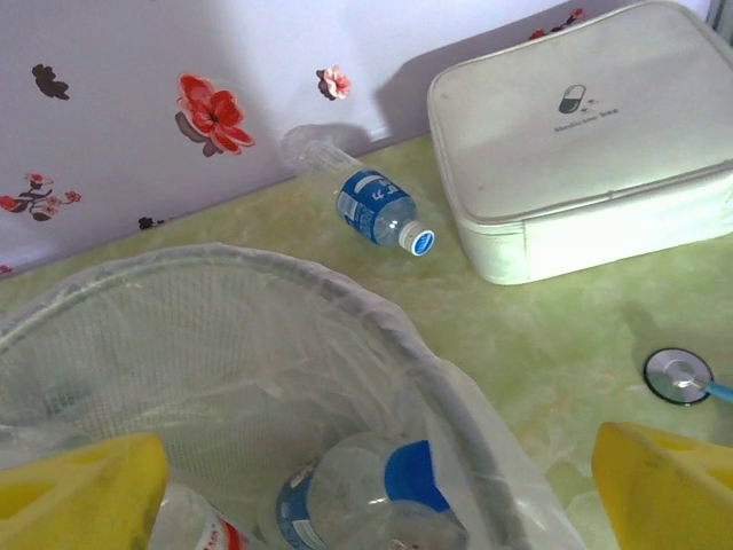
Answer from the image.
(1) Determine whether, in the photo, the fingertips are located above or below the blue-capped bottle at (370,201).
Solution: below
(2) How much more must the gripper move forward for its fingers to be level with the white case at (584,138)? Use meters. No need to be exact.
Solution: 0.32
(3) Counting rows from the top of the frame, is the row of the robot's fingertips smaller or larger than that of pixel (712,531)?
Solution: smaller
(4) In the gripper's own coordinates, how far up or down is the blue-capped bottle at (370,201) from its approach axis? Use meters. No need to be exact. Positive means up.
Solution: -0.05
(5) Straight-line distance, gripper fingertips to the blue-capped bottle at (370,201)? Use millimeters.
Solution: 385
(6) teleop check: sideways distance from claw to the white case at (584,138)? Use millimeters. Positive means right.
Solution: +180
